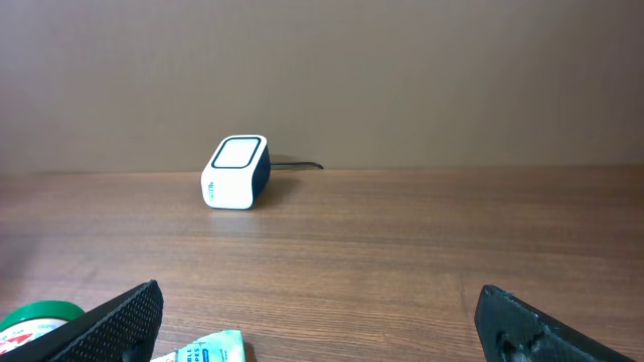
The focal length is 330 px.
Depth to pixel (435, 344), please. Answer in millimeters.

About 279 mm

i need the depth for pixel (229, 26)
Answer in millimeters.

About 554 mm

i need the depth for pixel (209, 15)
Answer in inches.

About 21.7 in

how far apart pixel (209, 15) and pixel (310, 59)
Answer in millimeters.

About 186 mm

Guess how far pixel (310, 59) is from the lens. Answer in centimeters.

About 55.8 cm

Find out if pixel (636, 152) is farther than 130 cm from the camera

No

